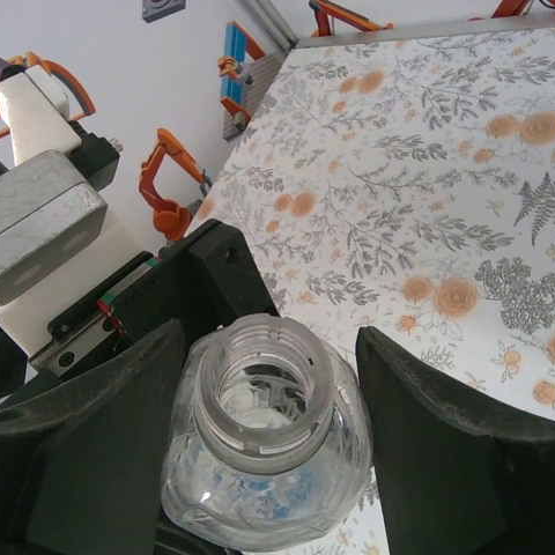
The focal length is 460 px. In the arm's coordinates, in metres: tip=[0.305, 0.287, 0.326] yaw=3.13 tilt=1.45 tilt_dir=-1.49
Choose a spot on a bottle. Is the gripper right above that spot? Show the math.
Bottle: at (259, 387)
Going straight down, the gripper lands at: (269, 334)
Error right in the picture ≈ 0.004 m
Error up in the picture ≈ -0.021 m
Picture right, in the arm's axes = (cos(yaw), sin(yaw)) = (cos(3.13), sin(3.13)) = (-1.000, 0.012)
Picture up, in the arm's axes = (-sin(yaw), cos(yaw)) = (-0.012, -1.000)
Move = error right × picture right + error up × picture up = 0.004 × (-1.000, 0.012) + (-0.021) × (-0.012, -1.000) = (-0.004, 0.021) m
Target = tip + move = (0.305, 0.287) + (-0.004, 0.021) = (0.301, 0.308) m
Distance to move = √((-0.004)² + 0.021²) = 0.021 m
Lined up (within 0.02 m)? 0.021 ≥ 0.02, so no
